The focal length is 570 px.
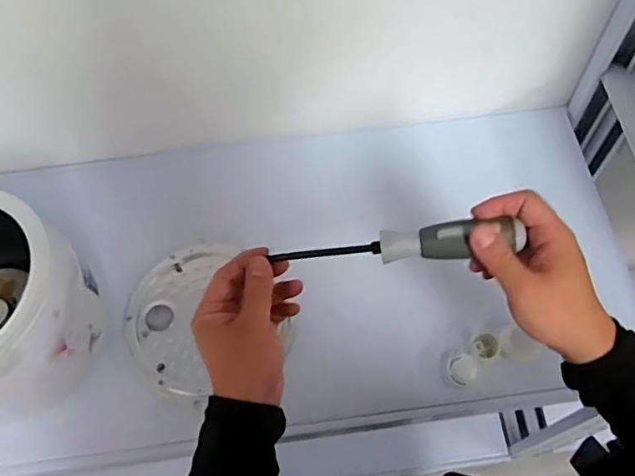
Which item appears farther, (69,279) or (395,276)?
(395,276)

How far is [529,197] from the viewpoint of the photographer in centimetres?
43.8

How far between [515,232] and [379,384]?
28.7cm

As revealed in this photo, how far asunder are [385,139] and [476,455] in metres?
0.98

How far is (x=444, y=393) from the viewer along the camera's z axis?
0.65 meters

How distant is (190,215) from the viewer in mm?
793

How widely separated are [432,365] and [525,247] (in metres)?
0.26

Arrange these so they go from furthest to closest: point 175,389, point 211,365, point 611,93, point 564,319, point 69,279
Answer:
point 611,93
point 175,389
point 69,279
point 211,365
point 564,319

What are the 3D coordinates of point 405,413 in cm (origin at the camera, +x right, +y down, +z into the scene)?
(10.1, 20.1, 65.1)

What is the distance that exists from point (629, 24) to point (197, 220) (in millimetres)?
601

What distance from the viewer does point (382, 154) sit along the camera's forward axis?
2.616 feet

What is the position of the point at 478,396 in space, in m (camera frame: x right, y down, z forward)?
(0.183, 0.180, 0.643)

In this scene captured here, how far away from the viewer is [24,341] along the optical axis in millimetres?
535

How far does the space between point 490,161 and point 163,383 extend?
50.6cm

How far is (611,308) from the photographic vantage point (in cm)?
72.3

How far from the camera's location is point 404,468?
1.51 meters

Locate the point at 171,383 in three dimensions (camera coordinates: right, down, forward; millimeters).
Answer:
(-164, 164, 655)

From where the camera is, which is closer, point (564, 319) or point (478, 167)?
point (564, 319)

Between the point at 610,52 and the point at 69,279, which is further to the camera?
the point at 610,52

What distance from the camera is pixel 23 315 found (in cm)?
53.9

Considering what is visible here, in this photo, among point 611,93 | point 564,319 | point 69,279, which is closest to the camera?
point 564,319

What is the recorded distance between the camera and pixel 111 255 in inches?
29.60

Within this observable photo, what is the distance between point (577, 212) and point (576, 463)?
0.39m
